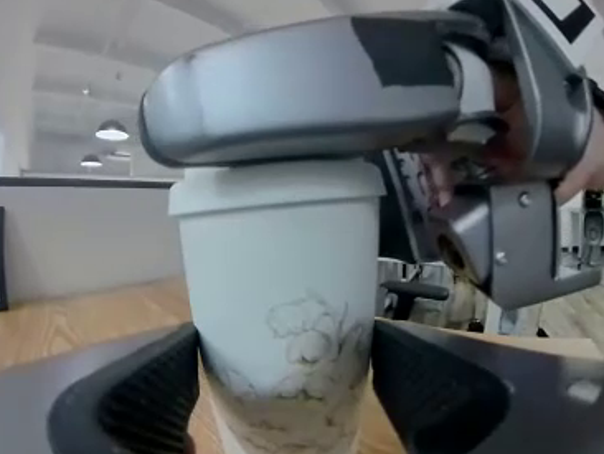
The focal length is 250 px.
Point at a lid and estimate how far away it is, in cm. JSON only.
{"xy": [286, 184], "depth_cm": 6.2}
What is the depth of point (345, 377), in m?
0.07
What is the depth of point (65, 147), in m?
4.70
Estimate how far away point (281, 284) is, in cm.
6.5
